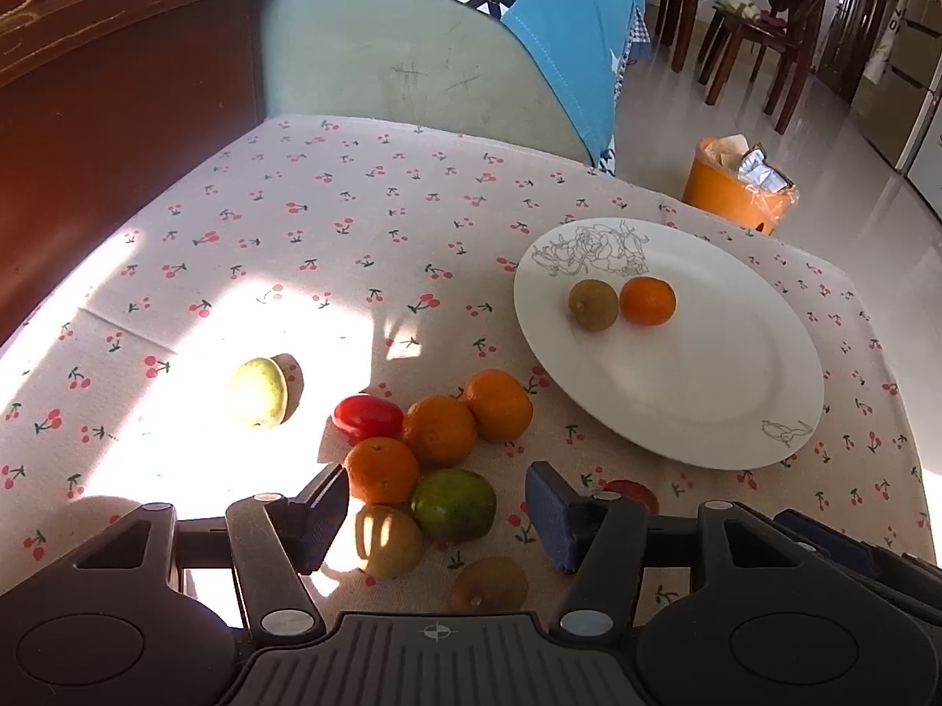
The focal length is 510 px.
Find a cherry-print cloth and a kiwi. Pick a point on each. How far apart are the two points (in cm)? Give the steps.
Cherry-print cloth: pixel (356, 253), depth ~ 31.5 cm
Kiwi: pixel (592, 302), depth ~ 27.2 cm
Difference in the image plane ~ 14.1 cm
Depth difference = 31.5 - 27.2 = 4.3 cm
Total distance = sqrt(difference in the image plane**2 + depth difference**2) = sqrt(14.1**2 + 4.3**2) = 14.7 cm
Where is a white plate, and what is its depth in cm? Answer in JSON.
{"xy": [724, 389], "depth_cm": 25.9}
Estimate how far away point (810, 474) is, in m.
0.229
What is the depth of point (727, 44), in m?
1.596
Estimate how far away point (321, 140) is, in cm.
41.6
